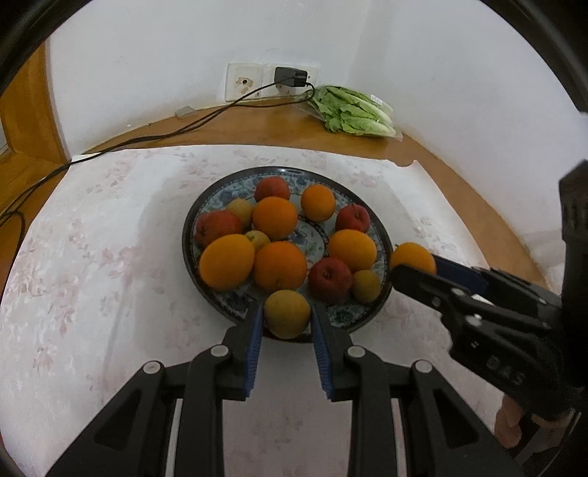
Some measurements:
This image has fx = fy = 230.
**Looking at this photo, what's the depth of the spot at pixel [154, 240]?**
Around 6.6 inches.

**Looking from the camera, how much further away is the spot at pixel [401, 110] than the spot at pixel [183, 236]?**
About 13.1 inches.

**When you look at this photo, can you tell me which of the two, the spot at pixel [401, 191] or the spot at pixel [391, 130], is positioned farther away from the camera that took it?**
It would be the spot at pixel [391, 130].

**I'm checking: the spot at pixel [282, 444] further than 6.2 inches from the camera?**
No

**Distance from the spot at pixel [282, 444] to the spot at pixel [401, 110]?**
Somewhere around 28.6 inches.

